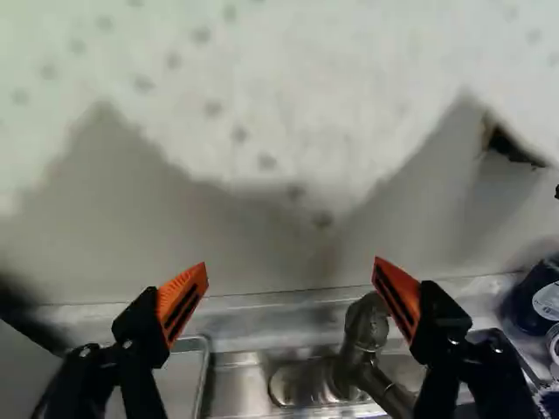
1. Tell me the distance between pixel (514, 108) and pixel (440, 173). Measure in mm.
I'd say 89 mm.
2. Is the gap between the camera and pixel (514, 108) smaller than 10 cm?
No
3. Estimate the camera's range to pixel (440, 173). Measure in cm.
25.0 cm, roughly.
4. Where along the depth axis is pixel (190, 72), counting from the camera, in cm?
Its depth is about 17.7 cm.
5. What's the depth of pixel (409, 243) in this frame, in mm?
Estimated at 320 mm.
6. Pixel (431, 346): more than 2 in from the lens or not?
Yes
